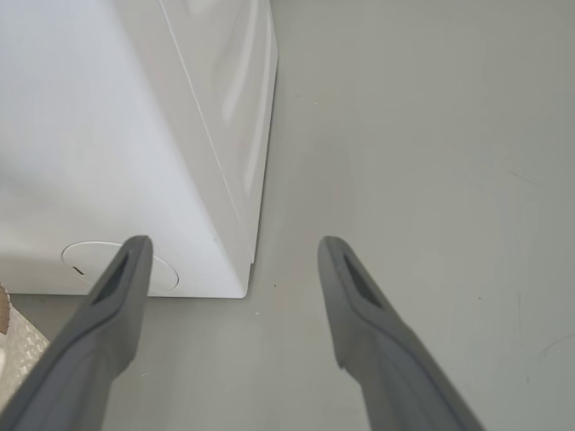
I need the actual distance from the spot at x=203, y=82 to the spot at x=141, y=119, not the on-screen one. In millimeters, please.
78 mm

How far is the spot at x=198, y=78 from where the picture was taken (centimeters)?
27.0 cm

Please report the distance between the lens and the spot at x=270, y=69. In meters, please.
0.546 m

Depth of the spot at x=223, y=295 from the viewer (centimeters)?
39.2 cm

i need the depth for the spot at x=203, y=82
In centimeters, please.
27.7 cm

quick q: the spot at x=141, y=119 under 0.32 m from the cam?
yep

